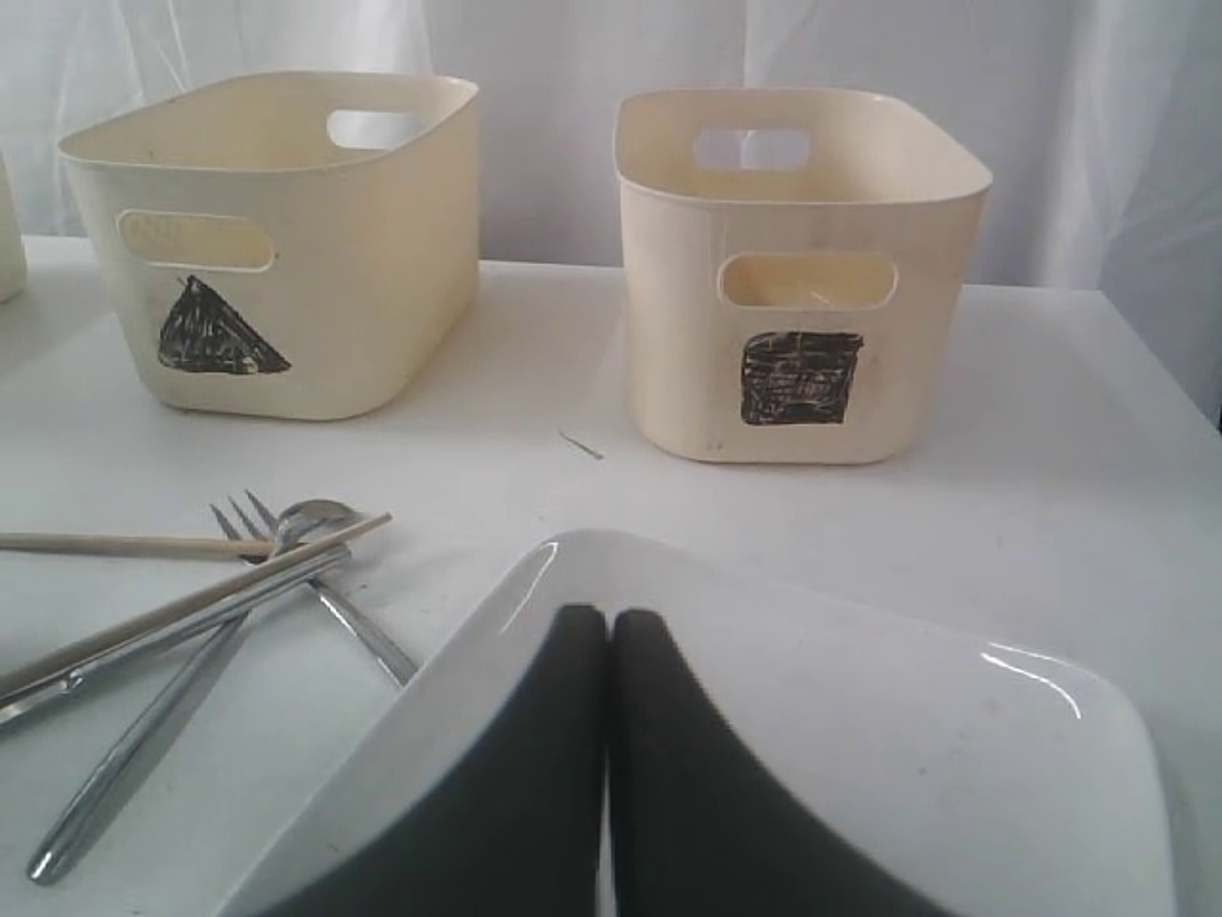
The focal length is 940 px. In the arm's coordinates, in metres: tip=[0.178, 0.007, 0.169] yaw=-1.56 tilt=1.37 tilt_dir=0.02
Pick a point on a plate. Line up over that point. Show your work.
Plate: at (917, 747)
Where the gripper would land: below the picture
Error right in the picture ≈ 0.103 m
Error up in the picture ≈ 0.138 m
Picture right, in the arm's axes = (cos(yaw), sin(yaw)) = (cos(-1.56), sin(-1.56)) = (0.011, -1.000)
Picture up, in the arm's axes = (-sin(yaw), cos(yaw)) = (1.000, 0.011)
Move = error right × picture right + error up × picture up = 0.103 × (0.011, -1.000) + 0.138 × (1.000, 0.011) = (0.139, -0.101) m
New position = tip + move = (0.178, 0.007) + (0.139, -0.101) = (0.317, -0.094) m
Distance to move = √(0.139² + (-0.101)²) = 0.172 m
Lined up to begin with (within 0.02 m)? 0.172 ≥ 0.02, so no
